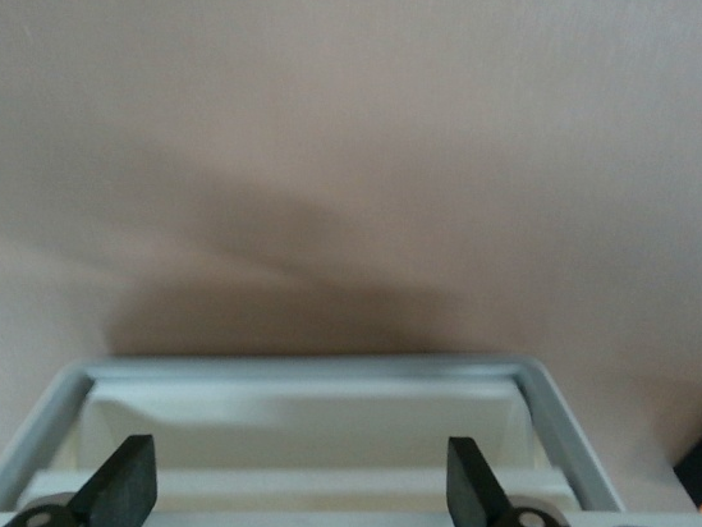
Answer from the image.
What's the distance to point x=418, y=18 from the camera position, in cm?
Around 21.2 cm.
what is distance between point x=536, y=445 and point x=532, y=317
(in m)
They're about 0.070 m apart.
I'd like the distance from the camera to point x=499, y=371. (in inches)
Roughly 11.4 in from the viewpoint.
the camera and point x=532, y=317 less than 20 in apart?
yes
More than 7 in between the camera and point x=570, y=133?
yes
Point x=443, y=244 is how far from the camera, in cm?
26.4 cm, roughly.
